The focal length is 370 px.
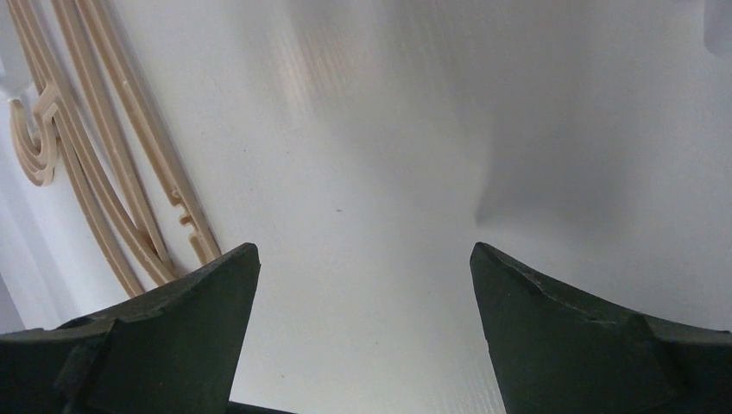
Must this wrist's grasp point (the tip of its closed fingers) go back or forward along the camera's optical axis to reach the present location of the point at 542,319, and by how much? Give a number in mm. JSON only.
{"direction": "back", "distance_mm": 60}

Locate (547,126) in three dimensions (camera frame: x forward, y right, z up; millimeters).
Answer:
(133, 64, 29)

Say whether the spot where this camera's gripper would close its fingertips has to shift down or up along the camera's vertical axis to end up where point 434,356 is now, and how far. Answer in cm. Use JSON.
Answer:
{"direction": "down", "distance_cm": 5.9}

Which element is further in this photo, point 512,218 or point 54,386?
point 512,218

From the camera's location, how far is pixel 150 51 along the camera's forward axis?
23.9cm

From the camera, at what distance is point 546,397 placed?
8.7cm

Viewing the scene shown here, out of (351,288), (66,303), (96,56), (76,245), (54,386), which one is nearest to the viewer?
(54,386)

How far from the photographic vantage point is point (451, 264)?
169mm

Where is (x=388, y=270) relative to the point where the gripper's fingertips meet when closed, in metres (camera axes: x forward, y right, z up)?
(0.040, 0.012, -0.015)

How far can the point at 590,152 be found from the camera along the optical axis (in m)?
0.129

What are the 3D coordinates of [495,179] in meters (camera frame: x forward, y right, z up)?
(0.149, 0.050, 0.011)

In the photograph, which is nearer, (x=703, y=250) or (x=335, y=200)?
(x=703, y=250)

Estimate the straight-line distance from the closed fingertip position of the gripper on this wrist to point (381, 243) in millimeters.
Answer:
38

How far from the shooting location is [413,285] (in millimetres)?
184

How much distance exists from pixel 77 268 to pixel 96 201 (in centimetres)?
12.8

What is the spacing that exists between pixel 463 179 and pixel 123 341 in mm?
127

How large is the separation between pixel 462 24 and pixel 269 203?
141mm

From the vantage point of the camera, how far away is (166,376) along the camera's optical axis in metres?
0.079

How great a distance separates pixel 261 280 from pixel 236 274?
12.9 centimetres

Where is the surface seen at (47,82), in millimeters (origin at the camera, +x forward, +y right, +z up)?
(312, -272, 106)

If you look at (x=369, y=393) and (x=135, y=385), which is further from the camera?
(x=369, y=393)

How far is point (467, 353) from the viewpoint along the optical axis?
0.586ft

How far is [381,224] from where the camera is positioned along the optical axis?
0.184 m

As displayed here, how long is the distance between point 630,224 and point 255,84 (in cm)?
18.4

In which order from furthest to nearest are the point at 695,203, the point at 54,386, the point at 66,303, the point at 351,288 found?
the point at 66,303 > the point at 351,288 > the point at 695,203 > the point at 54,386

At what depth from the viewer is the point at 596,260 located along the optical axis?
13.7cm

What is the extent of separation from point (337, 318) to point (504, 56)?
0.530 feet
